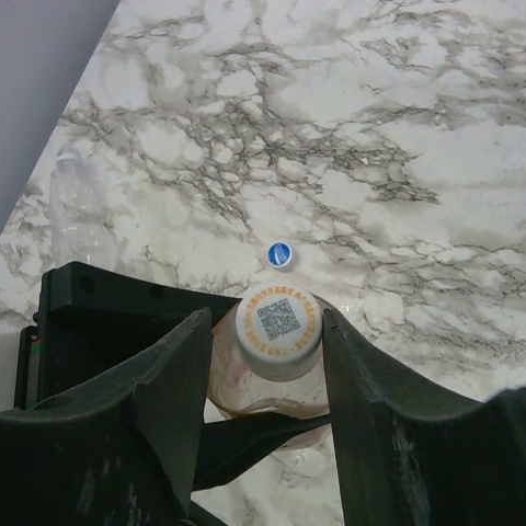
Would the small blue cap located at x=279, y=254 take up more of the picture if it were relocated to the printed code's position? -> yes
Which of the bottle located at x=267, y=366 or the small blue cap located at x=279, y=254 could the wrist camera touch with a shorter straight move? -> the bottle
